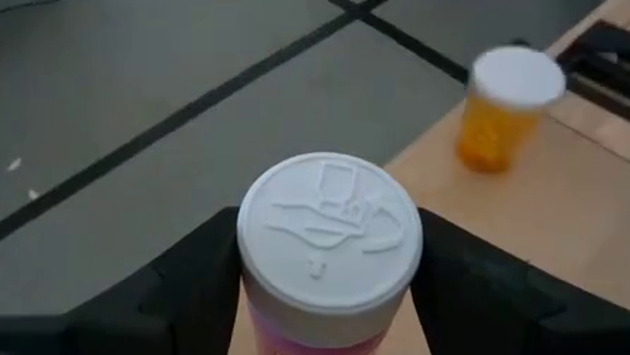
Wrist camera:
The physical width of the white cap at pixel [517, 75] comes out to 0.045 m.
